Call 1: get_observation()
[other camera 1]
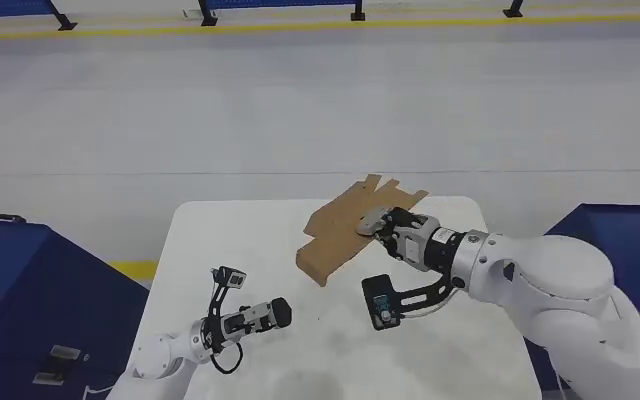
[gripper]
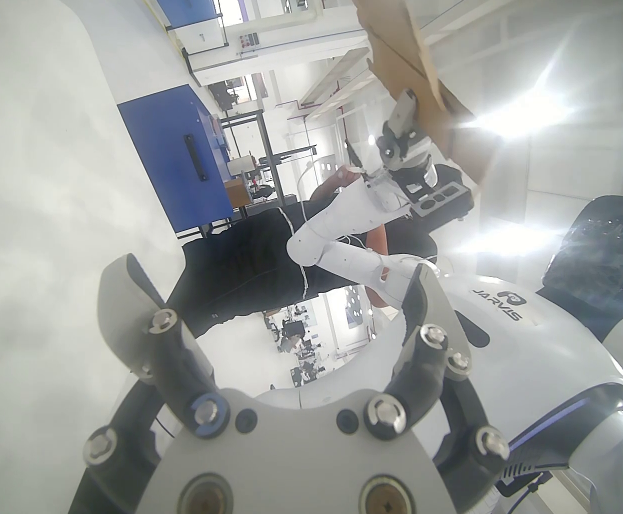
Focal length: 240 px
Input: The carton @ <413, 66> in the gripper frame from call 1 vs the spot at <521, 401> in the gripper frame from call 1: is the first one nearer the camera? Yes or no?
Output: Yes.
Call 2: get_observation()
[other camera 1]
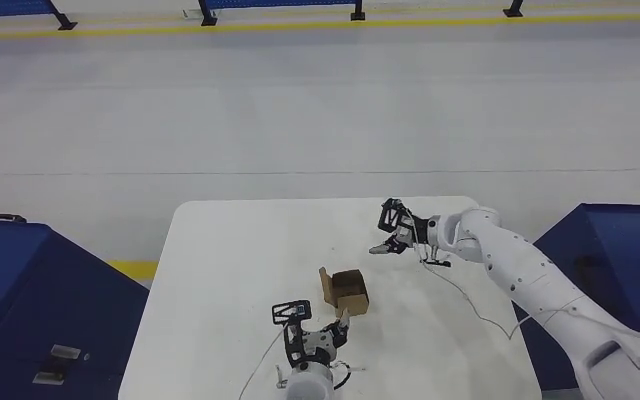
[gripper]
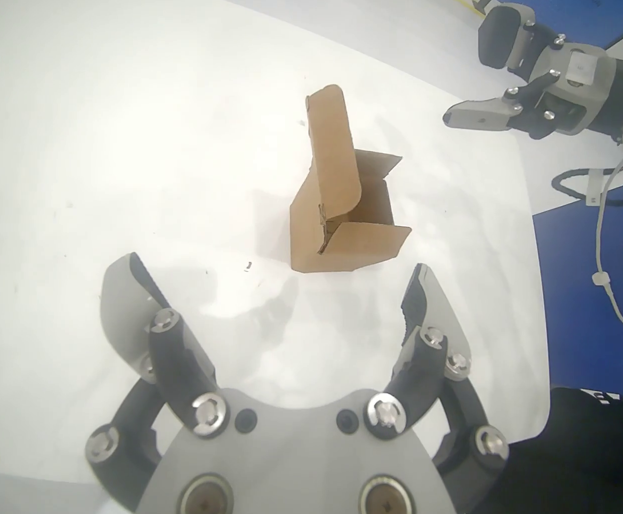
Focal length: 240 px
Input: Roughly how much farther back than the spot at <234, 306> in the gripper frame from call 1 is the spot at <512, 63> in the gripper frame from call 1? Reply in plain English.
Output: It's 244.7 cm farther away.
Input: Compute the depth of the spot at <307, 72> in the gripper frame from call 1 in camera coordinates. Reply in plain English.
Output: 649.3 cm, roughly.
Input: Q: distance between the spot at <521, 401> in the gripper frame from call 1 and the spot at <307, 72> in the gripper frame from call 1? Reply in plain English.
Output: Roughly 819.7 cm in a straight line.
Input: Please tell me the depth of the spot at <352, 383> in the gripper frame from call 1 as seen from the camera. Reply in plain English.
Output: Somewhere near 36.2 cm.
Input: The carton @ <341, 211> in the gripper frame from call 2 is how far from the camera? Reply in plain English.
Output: Around 11.8 cm.
